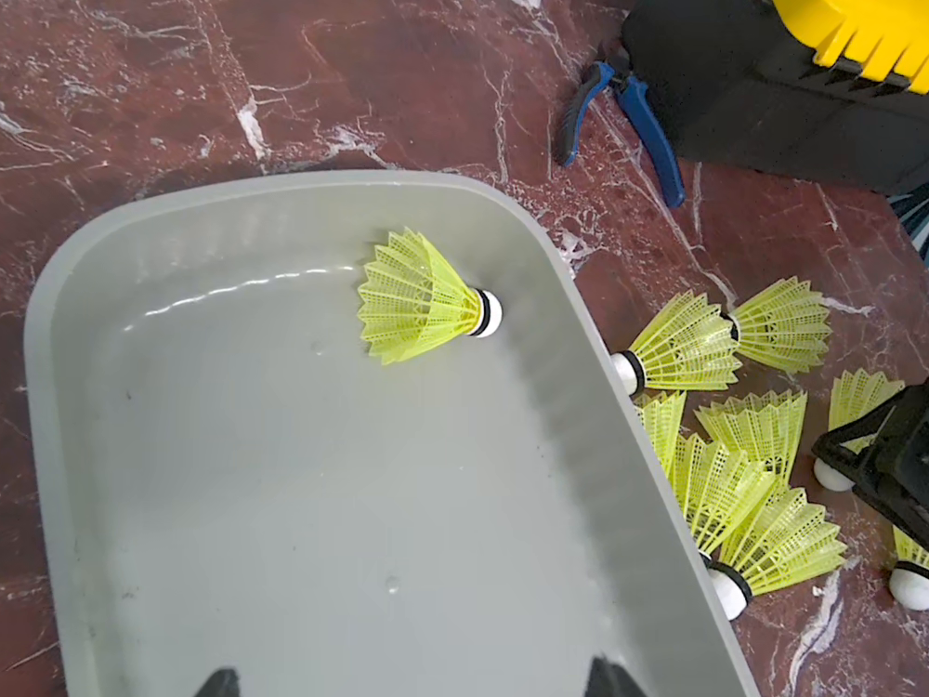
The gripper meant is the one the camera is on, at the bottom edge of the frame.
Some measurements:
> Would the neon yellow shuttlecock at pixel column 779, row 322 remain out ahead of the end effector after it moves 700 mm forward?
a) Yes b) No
b
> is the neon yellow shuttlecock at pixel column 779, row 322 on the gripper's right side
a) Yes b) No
a
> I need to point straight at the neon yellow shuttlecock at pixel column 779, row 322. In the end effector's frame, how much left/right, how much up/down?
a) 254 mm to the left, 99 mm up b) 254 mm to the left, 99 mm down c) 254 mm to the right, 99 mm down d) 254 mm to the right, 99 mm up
c
